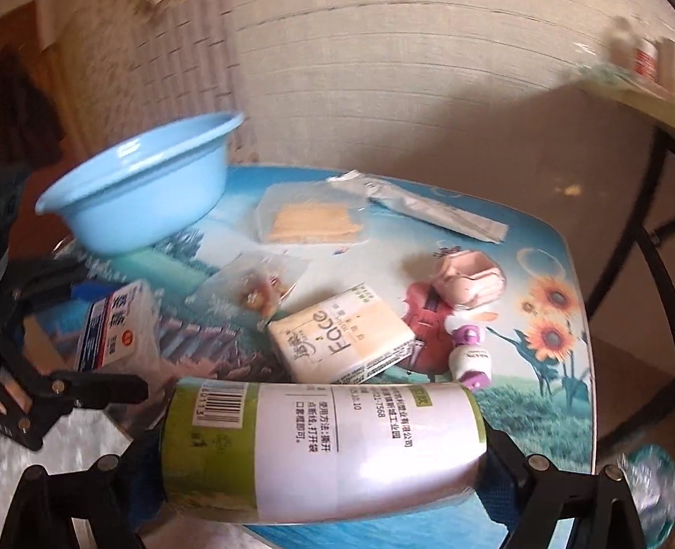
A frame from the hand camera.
Q1. Is pixel column 289, row 463 less than 10 cm away from where the picture was taken?
A1. Yes

Q2. Which one is closer up, pixel column 182, row 172 or pixel column 171, row 233?
A2. Pixel column 182, row 172

Q3. Which is farther from the spot the photo was taken from, pixel column 263, row 122 or pixel column 371, row 449?
A3. Pixel column 263, row 122

Q4. Tell me which of pixel column 404, row 458 and pixel column 321, row 109 sits nearer to the lens.
A4. Pixel column 404, row 458

Q5. How far would I have to move to get from pixel column 182, row 172 to pixel column 321, row 109 in a straight line? (in cm)
A5. 63.1 cm

